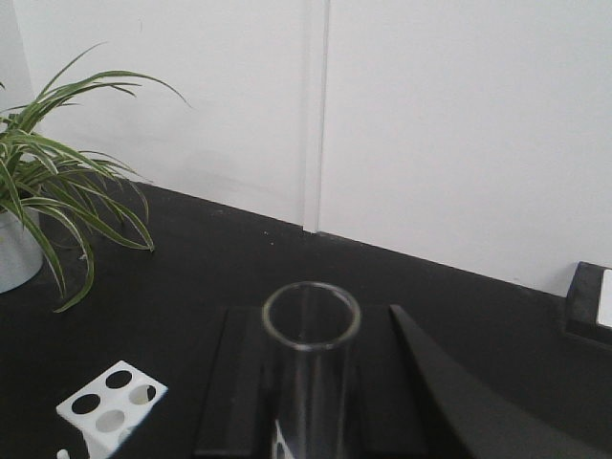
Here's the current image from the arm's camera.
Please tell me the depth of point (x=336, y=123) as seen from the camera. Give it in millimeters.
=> Looks like 792 millimeters.
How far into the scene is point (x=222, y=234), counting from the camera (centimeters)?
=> Roughly 87 centimeters.
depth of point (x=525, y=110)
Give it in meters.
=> Close to 0.65 meters.
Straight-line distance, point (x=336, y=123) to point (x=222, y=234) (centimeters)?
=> Around 29 centimeters, point to point.
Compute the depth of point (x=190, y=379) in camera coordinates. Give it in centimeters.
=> Roughly 9 centimeters from the viewpoint.
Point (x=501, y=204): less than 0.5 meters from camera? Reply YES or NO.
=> NO
